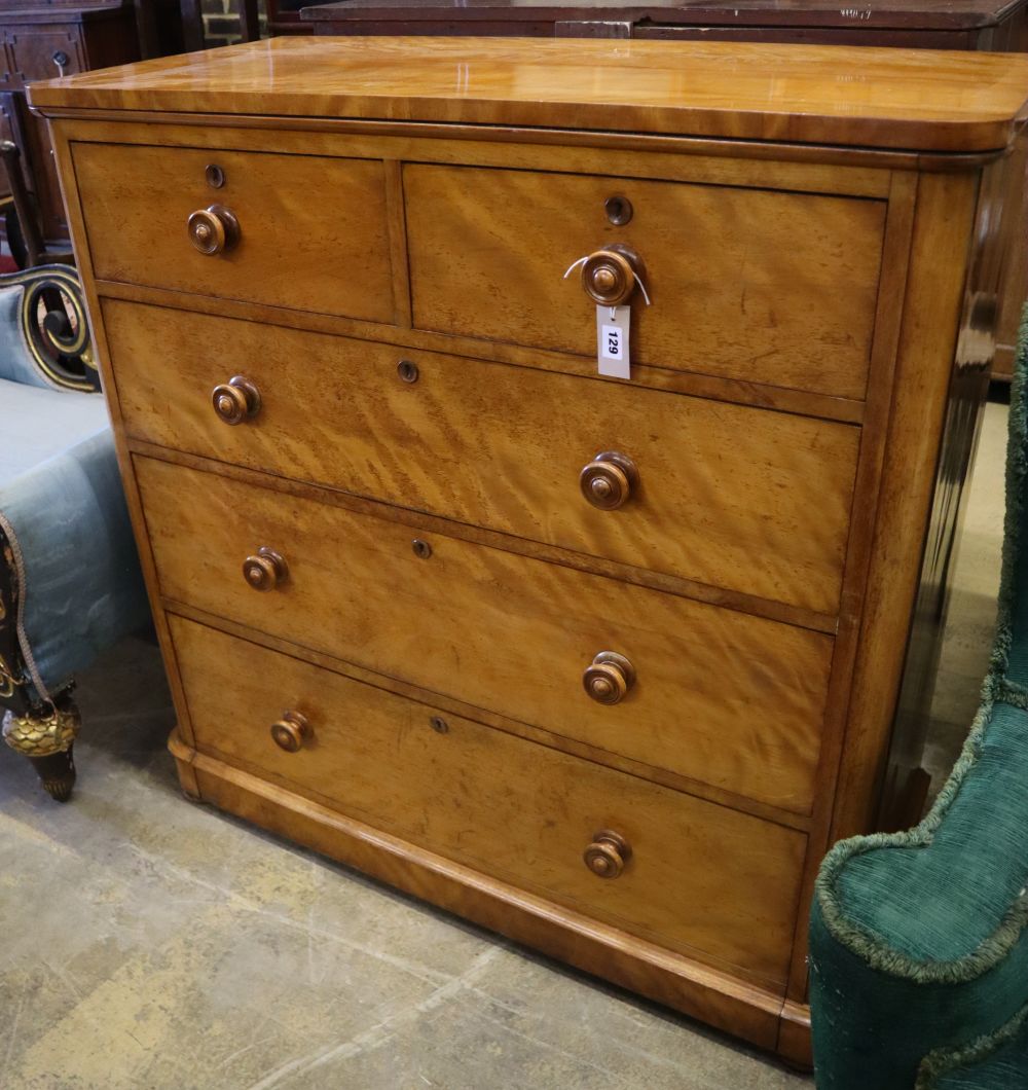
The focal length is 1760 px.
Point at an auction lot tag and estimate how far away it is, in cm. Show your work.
Location: (613, 341)
Opposite edges: (612, 306), (615, 377)
Span in the image = √((615 - 612)² + (377 - 306)²) = 71 px
True span ≈ 8.5 cm
Distance = focal length × true span / span in the image = 1760 × 8.5 / 71 = 210.7 cm
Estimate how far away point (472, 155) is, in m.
2.101
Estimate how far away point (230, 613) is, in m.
2.722
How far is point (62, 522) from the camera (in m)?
2.811
